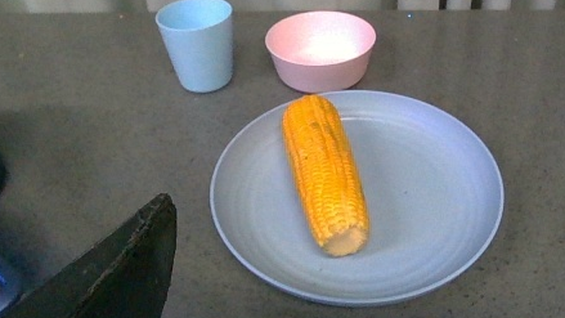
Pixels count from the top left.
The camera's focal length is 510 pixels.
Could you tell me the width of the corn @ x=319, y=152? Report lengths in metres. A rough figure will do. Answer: 0.05m.
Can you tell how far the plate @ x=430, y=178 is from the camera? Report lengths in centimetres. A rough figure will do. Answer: 42cm.
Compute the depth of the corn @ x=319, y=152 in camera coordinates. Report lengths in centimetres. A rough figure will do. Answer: 38cm.
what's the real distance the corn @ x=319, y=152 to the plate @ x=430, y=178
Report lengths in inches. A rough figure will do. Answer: 4in.
